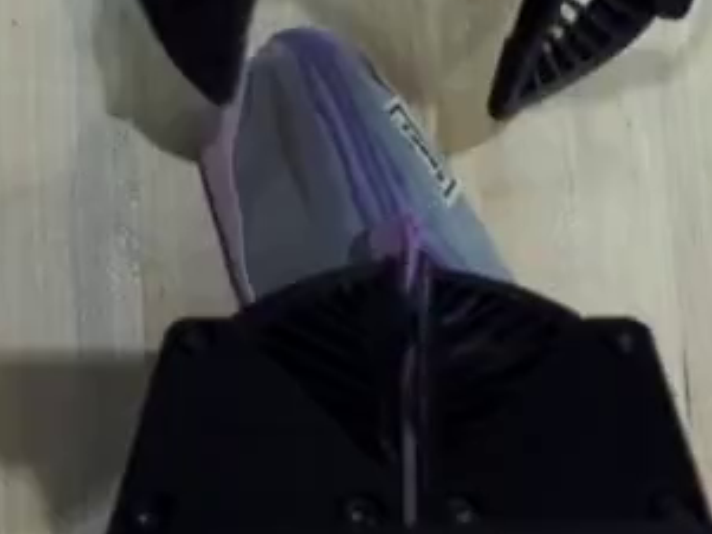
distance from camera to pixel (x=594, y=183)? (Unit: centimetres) 37.0
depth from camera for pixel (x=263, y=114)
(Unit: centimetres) 27.3
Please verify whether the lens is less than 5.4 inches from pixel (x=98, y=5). no
